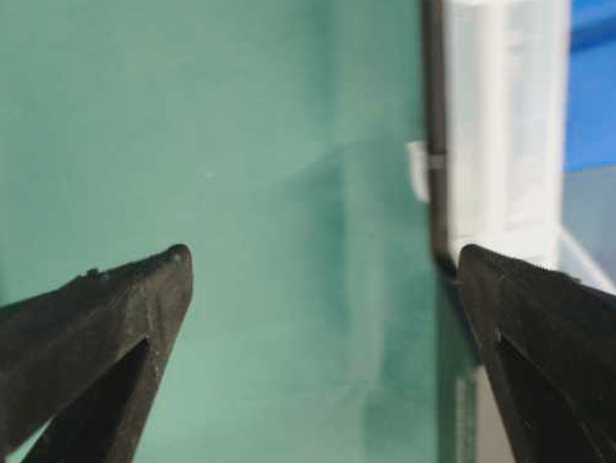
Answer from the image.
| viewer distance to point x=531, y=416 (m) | 0.131 |
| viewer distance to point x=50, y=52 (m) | 0.327 |
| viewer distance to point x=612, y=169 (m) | 0.383 |
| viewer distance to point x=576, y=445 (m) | 0.127 |
